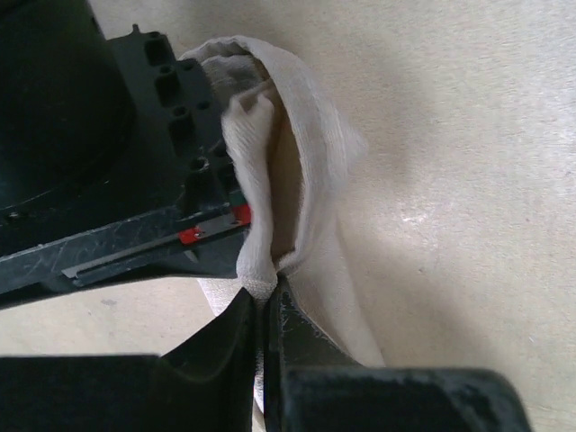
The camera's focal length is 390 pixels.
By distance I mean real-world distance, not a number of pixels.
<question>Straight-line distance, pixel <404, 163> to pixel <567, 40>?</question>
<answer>Somewhere around 64 mm.</answer>
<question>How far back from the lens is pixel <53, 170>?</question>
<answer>I'd say 80 mm.</answer>
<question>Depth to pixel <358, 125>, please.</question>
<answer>It's 151 mm away.</answer>
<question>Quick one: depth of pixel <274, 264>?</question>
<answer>It's 134 mm away.</answer>
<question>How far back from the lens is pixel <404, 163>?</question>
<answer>About 154 mm from the camera.</answer>
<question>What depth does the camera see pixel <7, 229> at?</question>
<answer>81 mm.</answer>
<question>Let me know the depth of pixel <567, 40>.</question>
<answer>123 mm or so.</answer>
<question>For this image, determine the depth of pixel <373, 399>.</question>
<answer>Looks like 32 mm.</answer>
